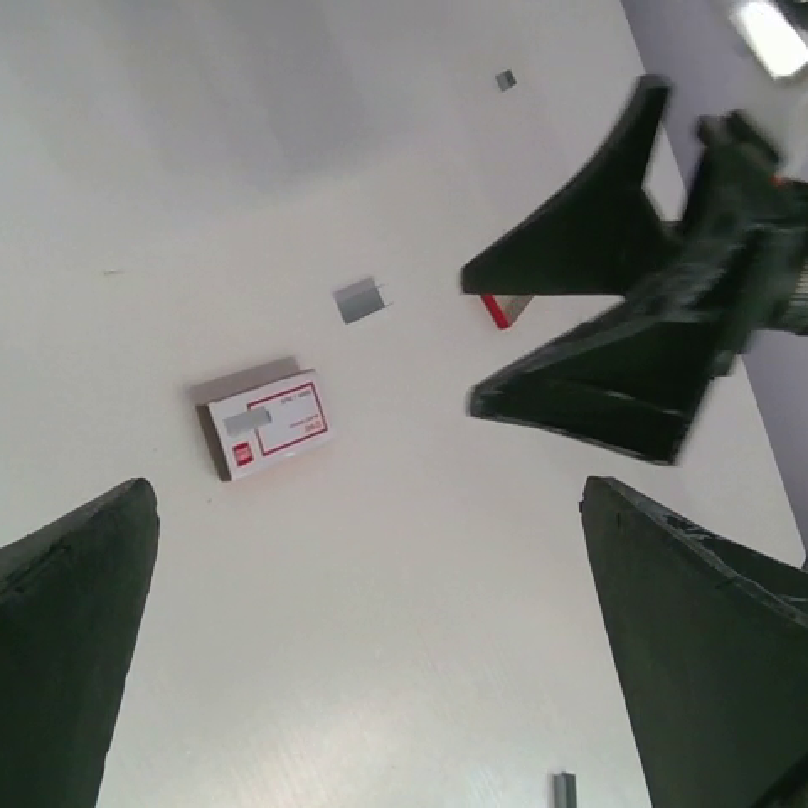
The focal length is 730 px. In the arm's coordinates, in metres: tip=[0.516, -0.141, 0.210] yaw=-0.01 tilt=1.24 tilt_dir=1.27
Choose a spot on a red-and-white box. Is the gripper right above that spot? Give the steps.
Red-and-white box: pixel (266, 421)
Where the gripper would land: (59, 544)
Offset right in the picture ≈ 0.089 m
Offset up in the picture ≈ 0.063 m
Picture right, in the arm's axes = (cos(yaw), sin(yaw)) = (cos(-0.01), sin(-0.01)) = (1.000, -0.010)
Picture up, in the arm's axes = (-sin(yaw), cos(yaw)) = (0.010, 1.000)
Move = offset right × picture right + offset up × picture up = 0.089 × (1.000, -0.010) + 0.063 × (0.010, 1.000) = (0.090, 0.062) m
Target = tip + move = (0.516, -0.141) + (0.090, 0.062) = (0.606, -0.079) m
Distance to move = √(0.090² + 0.062²) = 0.109 m
Lined up (within 0.02 m)? 0.109 ≥ 0.02, so no
